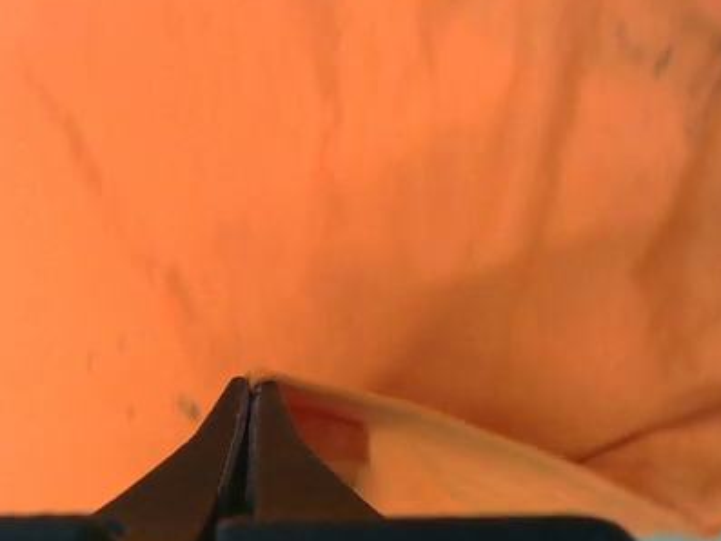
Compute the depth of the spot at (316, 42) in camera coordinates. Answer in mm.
229 millimeters
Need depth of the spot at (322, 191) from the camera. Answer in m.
0.237 meters
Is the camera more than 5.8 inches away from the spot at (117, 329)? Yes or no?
yes
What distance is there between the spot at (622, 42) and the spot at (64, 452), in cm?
24.7 centimeters
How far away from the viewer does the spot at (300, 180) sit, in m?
0.238 meters
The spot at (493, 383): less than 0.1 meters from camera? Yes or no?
no
